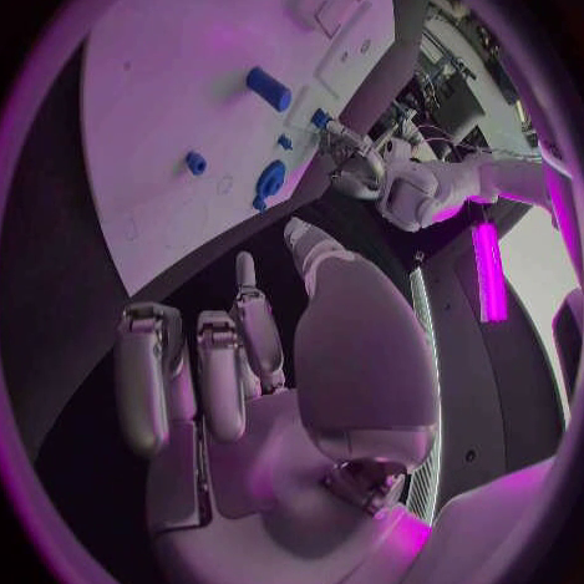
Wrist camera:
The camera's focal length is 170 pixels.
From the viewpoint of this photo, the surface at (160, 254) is 163 mm away.
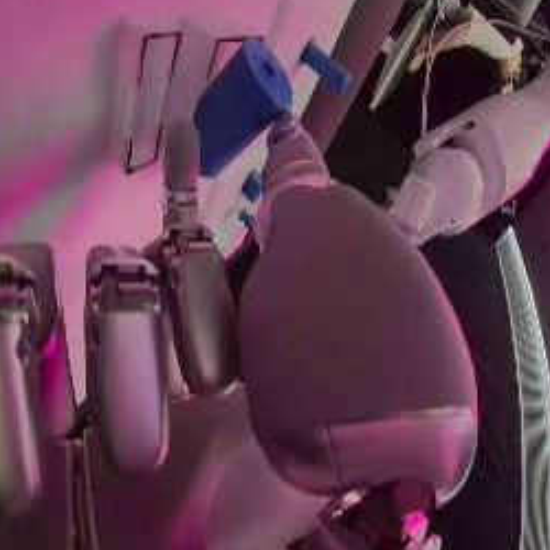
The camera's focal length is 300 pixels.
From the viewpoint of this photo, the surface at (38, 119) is 74 mm away.
